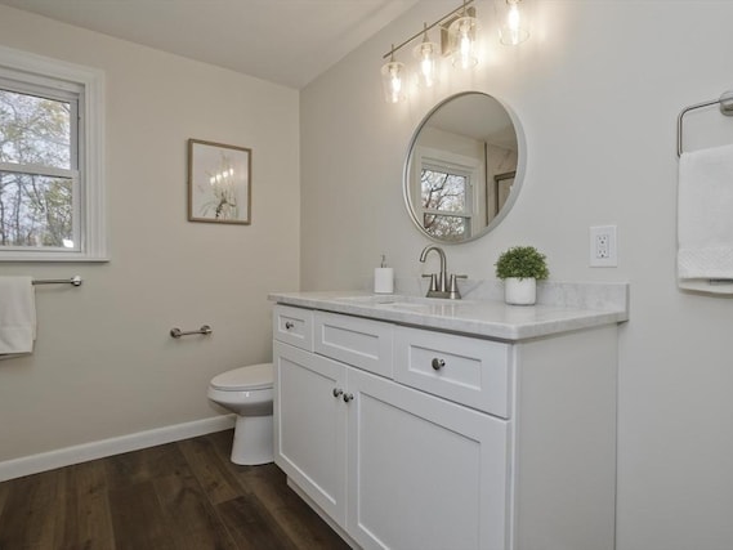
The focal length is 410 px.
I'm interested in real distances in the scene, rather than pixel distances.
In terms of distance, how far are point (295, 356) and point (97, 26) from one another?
6.57ft

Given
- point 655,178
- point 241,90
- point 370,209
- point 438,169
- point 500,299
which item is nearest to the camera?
point 655,178

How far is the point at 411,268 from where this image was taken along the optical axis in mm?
1947

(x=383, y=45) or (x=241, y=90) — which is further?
(x=241, y=90)

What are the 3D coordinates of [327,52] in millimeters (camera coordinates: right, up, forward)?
(-224, 1290, 2342)

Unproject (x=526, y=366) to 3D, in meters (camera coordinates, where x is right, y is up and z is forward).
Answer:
(0.36, -0.21, 0.92)

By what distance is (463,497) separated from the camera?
3.31ft

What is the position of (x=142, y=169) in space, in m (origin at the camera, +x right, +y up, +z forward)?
(-1.27, 0.60, 2.27)

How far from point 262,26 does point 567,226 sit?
1809 millimetres

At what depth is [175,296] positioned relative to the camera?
2.40 meters

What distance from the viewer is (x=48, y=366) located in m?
2.04

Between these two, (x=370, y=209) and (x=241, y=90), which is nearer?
(x=370, y=209)

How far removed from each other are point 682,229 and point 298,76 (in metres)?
2.36

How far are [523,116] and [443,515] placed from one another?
1.32 metres

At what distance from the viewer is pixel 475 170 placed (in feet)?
5.36

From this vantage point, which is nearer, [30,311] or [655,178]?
[655,178]

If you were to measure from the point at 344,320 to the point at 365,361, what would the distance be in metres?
0.18

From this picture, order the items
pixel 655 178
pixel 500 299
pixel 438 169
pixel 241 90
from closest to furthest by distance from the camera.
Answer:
1. pixel 655 178
2. pixel 500 299
3. pixel 438 169
4. pixel 241 90

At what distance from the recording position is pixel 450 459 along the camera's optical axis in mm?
1042

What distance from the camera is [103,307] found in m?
2.18

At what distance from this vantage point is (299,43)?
2.25m

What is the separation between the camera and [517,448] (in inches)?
35.7

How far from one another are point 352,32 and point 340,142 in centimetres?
57
